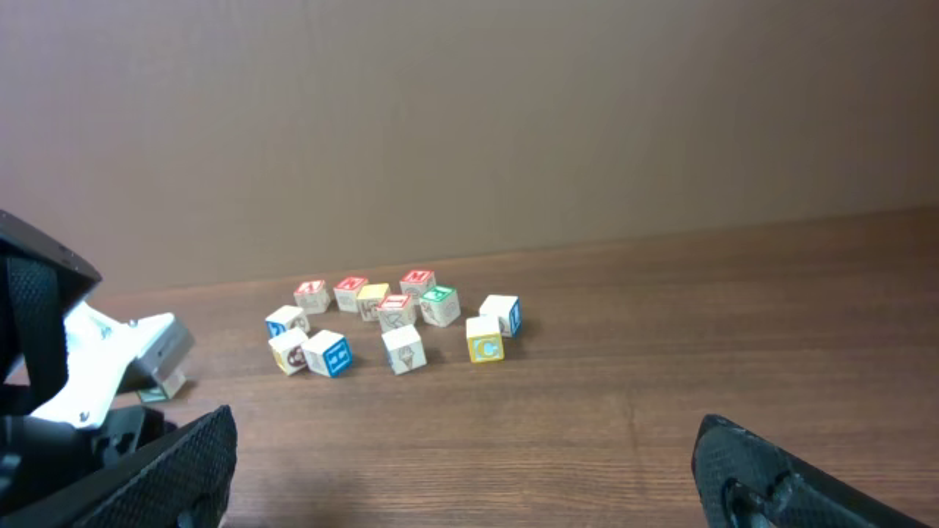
- How far ahead along the tool axis is the yellow-faced cube at pixel (x=484, y=336) from the TCP? Report lengths in inches.
= 11.1
- Should the end effector go left or right so it's aligned with the yellow-faced cube at pixel (x=484, y=336)?
= right
- Please report the distance between the lens and the picture cube at pixel (x=402, y=339). Report lengths in inches.
= 17.0
- Exercise: find the lateral displacement from the fingertips to the picture cube at pixel (x=402, y=339). Report lengths in inches. Positive means right.
= -2.3
